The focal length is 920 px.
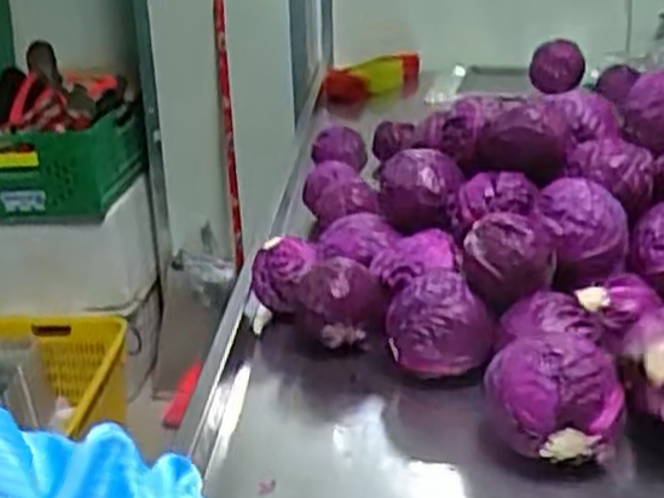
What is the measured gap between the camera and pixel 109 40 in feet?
7.881

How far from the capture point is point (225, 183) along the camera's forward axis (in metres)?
2.400

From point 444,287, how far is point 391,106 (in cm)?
125.2

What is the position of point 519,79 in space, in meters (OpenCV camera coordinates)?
(0.430, -0.390, 2.124)

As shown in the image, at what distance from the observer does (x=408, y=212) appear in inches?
45.64

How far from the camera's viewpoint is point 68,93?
7.475 feet

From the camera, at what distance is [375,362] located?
1065 mm

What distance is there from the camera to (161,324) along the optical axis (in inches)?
97.10

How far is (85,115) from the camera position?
7.315ft

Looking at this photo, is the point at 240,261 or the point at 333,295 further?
the point at 240,261

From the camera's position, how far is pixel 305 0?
7.385ft

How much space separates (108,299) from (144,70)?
1.986ft

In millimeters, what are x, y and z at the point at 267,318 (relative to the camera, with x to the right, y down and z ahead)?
(-84, 91, 1196)

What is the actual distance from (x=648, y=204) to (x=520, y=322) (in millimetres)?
255

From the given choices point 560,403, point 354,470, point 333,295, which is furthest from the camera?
point 333,295

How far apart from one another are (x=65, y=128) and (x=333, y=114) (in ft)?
2.165

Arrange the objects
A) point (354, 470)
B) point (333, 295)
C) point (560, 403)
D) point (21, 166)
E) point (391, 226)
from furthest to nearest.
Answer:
point (21, 166)
point (391, 226)
point (333, 295)
point (354, 470)
point (560, 403)

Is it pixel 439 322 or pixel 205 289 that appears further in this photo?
pixel 205 289

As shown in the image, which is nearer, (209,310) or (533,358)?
(533,358)

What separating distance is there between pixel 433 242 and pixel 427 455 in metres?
0.306

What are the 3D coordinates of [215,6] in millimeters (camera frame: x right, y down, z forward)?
(-283, -591, 2232)

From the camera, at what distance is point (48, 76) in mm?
2302

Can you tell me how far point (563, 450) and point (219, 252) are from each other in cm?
170.4
